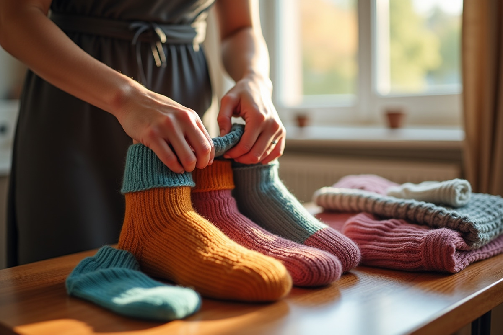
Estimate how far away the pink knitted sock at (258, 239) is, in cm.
66.5
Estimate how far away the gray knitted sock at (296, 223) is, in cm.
74.0
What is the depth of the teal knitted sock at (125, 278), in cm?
54.1
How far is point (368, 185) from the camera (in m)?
1.033
